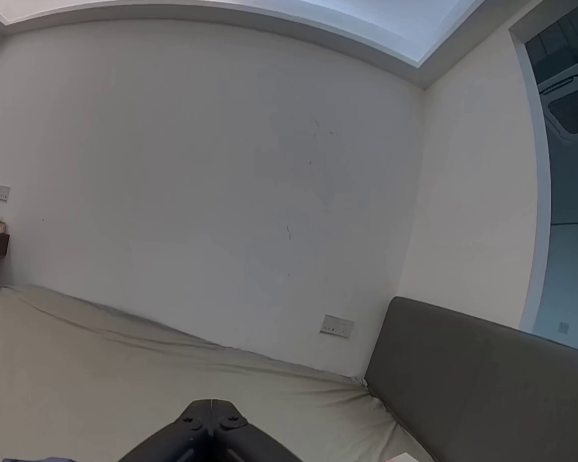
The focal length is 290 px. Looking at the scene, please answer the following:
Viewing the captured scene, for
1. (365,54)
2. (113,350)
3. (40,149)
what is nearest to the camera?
(113,350)

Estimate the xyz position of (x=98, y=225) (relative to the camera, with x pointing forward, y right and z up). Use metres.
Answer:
(1.277, -0.987, 0.061)

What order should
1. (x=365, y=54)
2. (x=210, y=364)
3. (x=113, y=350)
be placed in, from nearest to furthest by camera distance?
(x=113, y=350) < (x=210, y=364) < (x=365, y=54)

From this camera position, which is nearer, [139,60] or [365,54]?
[139,60]

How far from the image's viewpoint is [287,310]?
55.94 inches

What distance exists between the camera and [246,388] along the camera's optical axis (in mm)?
926

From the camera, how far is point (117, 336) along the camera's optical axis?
0.964 metres

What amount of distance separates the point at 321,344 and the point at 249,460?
4.874 feet

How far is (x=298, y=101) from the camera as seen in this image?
1.544m

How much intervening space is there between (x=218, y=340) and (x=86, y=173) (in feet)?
3.865

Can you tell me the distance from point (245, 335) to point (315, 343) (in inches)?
14.94

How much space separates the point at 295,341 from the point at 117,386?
0.956 metres

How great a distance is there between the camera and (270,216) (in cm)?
144.8

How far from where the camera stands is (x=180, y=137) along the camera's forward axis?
1404mm

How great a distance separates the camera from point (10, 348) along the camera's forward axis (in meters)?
0.521

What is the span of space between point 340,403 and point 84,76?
2274 millimetres

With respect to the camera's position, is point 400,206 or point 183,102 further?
point 400,206

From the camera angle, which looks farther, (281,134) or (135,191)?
(281,134)

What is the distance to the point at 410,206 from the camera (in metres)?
1.606

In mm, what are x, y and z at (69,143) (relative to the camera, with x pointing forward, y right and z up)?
(1282, -1213, 575)

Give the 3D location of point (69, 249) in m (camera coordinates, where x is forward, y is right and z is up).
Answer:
(1.230, -1.175, -0.061)

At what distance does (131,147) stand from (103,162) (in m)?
0.177

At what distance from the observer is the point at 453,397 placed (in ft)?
2.635
